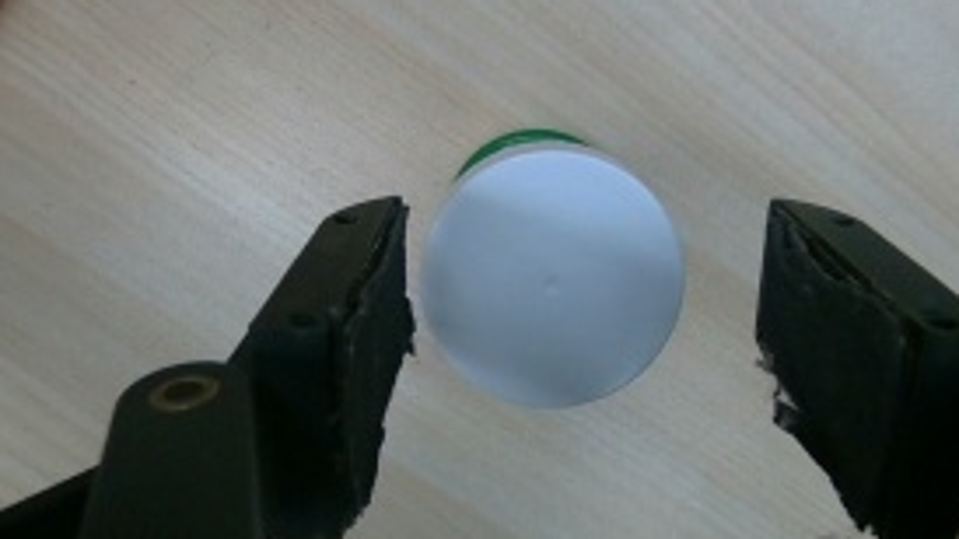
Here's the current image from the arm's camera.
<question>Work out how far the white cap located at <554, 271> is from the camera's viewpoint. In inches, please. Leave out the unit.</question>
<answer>4.5</answer>
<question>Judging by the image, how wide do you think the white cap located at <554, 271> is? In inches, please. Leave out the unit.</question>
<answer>1.6</answer>
